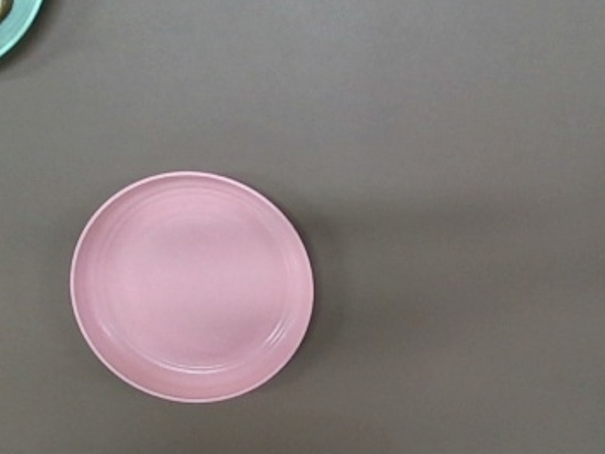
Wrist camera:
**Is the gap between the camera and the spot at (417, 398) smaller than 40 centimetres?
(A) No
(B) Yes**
A

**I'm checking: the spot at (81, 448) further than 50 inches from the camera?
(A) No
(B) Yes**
A

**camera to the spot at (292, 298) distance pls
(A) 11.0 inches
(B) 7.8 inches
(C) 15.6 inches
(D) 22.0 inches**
D

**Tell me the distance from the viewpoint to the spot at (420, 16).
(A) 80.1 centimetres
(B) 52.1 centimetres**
B

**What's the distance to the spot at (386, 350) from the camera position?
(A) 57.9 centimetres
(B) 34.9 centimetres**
A

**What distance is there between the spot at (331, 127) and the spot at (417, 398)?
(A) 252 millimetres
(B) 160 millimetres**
A

